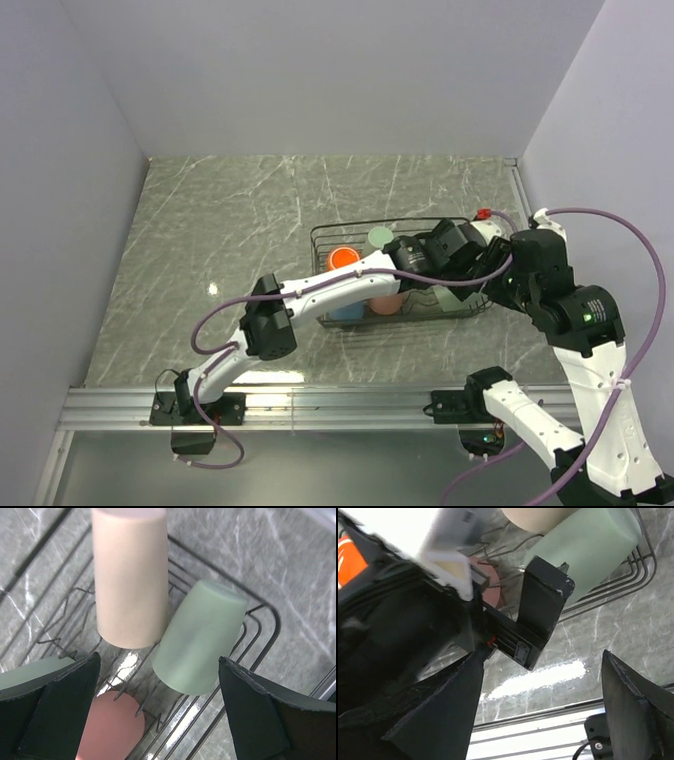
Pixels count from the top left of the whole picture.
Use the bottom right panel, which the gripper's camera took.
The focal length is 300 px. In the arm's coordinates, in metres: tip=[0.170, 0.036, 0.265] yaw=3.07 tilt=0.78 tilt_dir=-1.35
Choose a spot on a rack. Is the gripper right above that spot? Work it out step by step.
Rack: at (637, 570)
Going straight down, the gripper lands at: (603, 611)
Gap right in the picture ≈ 0.041 m
Gap up in the picture ≈ 0.053 m
Picture right, in the arm's axes = (cos(yaw), sin(yaw)) = (cos(3.07), sin(3.07)) = (-0.997, 0.072)
Picture up, in the arm's axes = (-sin(yaw), cos(yaw)) = (-0.072, -0.997)
Move = gap right * picture right + gap up * picture up = 0.041 * (-0.997, 0.072) + 0.053 * (-0.072, -0.997) = (-0.045, -0.050) m
Goal = tip + move = (0.170, 0.036) + (-0.045, -0.050) = (0.125, -0.014) m
Distance to move = sqrt((-0.045)^2 + (-0.050)^2) = 0.067 m
Lined up (within 0.02 m)? 0.067 >= 0.02, so no
